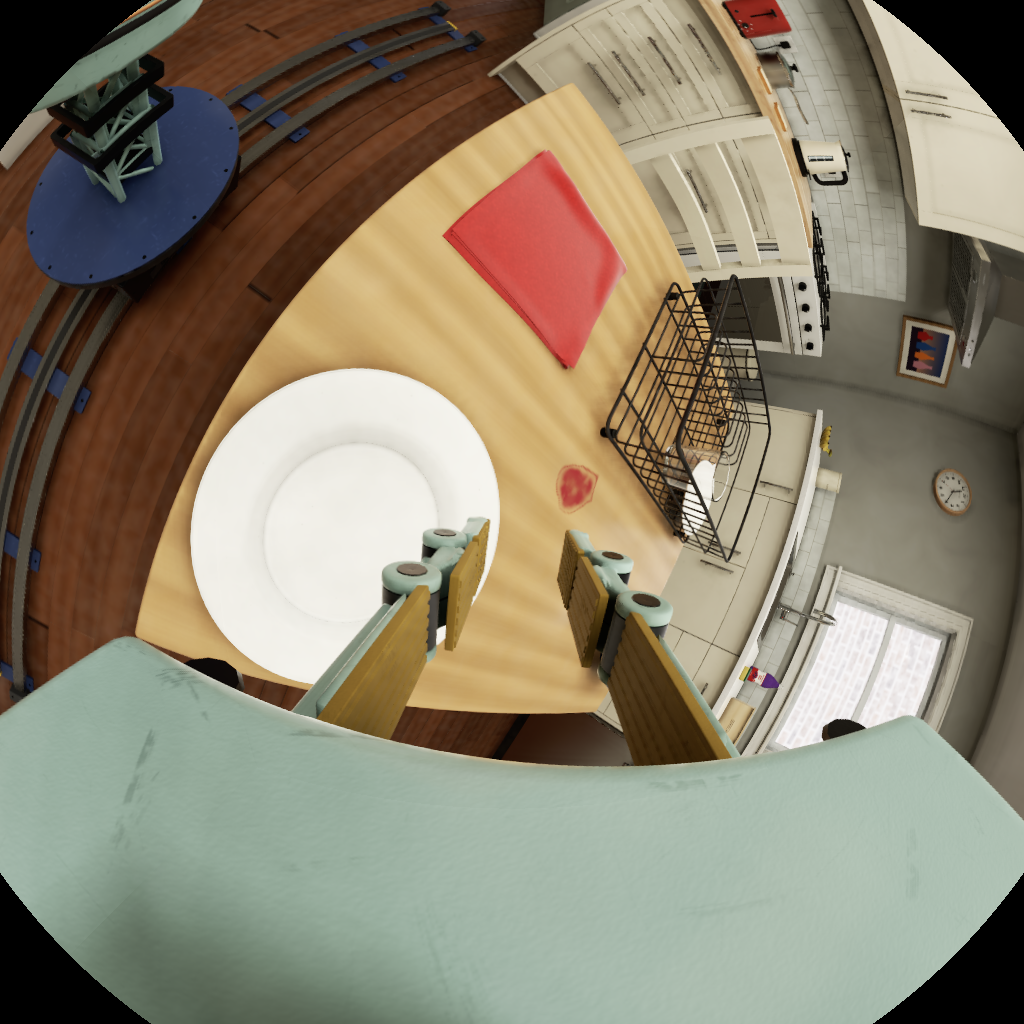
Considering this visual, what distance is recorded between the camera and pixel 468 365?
32.4 cm

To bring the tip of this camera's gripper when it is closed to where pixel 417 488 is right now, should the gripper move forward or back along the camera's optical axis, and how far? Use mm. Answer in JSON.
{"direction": "forward", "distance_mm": 120}

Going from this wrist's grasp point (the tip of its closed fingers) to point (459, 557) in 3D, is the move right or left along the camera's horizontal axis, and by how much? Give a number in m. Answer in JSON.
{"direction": "left", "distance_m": 0.028}

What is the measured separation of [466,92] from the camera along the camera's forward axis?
2.466 ft

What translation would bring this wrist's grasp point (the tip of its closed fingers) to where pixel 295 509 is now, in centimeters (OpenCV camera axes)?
(-16.9, -2.9, 5.4)

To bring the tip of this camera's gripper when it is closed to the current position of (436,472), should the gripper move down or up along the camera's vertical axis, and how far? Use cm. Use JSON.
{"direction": "up", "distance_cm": 6.1}

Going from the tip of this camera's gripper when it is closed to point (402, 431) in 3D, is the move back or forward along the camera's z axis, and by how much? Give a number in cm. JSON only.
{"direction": "forward", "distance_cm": 8.4}

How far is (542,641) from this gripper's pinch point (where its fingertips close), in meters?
0.351

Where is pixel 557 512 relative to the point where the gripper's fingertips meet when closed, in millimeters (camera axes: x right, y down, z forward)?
(49, -27, 258)

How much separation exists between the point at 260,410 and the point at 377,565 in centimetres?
16.3

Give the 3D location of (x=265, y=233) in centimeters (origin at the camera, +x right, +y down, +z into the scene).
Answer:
(-63.0, -71.2, 63.1)

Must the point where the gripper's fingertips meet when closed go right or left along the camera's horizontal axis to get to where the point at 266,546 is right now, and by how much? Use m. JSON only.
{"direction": "left", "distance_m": 0.192}

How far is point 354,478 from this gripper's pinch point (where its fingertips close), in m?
0.162

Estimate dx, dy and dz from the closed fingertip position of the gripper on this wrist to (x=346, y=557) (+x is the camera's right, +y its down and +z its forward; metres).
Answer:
(-0.143, 0.010, 0.092)

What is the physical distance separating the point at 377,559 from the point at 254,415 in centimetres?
15.9

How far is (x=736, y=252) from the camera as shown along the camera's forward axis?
3.622ft

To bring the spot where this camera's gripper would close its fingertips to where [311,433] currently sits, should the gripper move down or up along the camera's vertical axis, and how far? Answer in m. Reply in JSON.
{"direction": "up", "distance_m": 0.082}

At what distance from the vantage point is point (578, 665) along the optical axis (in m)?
0.602

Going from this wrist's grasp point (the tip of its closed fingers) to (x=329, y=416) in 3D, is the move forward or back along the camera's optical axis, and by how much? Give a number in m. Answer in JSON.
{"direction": "forward", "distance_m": 0.041}

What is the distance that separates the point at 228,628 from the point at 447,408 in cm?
24.6
